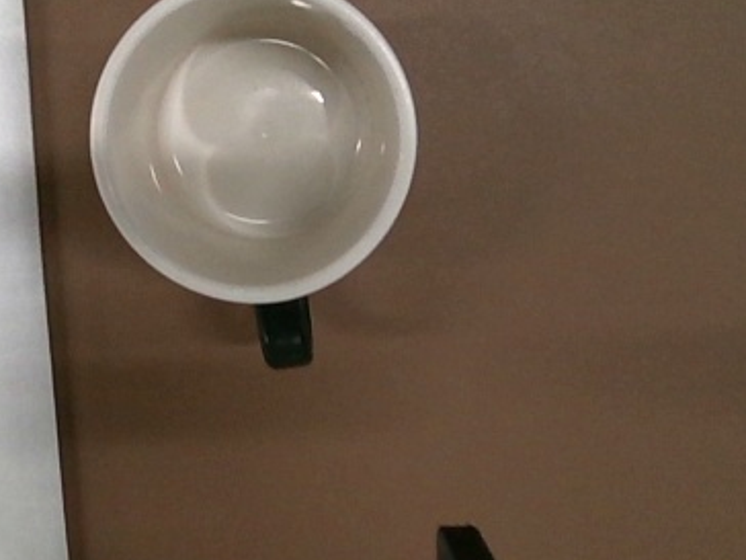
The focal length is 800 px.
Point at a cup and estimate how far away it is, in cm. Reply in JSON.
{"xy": [255, 122], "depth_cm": 31.3}
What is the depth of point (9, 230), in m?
0.326
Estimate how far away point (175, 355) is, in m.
0.334
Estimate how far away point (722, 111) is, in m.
0.305
